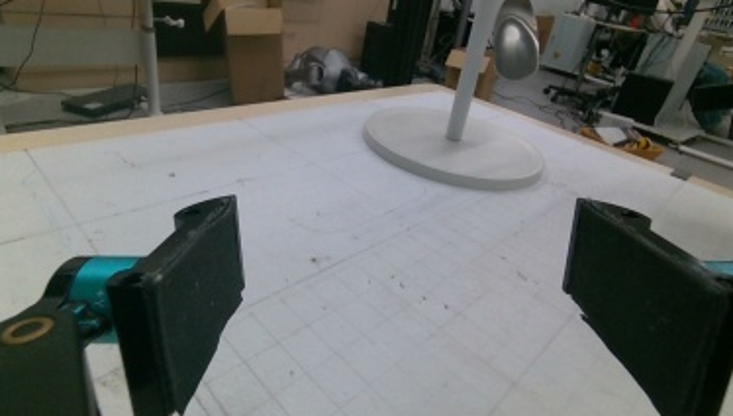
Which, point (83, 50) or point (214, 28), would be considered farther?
point (214, 28)

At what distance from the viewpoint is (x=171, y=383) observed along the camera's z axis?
71 mm

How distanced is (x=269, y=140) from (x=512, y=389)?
0.328 meters

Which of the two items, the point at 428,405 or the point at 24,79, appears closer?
the point at 428,405

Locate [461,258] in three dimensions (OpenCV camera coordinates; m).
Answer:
(0.069, 0.036, 0.311)

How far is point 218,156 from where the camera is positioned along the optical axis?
0.391 metres

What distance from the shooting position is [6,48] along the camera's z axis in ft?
5.091

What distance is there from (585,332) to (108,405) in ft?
0.840

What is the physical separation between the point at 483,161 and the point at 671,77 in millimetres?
3647

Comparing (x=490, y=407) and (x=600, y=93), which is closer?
(x=490, y=407)

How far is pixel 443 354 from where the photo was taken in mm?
230

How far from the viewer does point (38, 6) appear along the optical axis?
5.776ft

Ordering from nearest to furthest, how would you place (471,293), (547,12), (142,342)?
(142,342)
(471,293)
(547,12)

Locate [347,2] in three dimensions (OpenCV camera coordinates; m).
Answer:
(-0.139, -1.539, 3.156)

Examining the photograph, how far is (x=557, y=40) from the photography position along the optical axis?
3.983m

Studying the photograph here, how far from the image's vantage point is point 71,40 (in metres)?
1.676

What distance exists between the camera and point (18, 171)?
31.9 cm

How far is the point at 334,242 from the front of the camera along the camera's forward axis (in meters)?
0.302

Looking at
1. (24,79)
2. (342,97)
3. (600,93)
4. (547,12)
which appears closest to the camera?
(342,97)

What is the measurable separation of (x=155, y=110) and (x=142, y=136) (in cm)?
172.6

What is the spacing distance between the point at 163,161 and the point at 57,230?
114mm

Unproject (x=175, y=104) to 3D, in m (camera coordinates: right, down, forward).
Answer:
(-1.024, -0.552, 2.254)

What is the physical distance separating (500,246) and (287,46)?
9.614ft
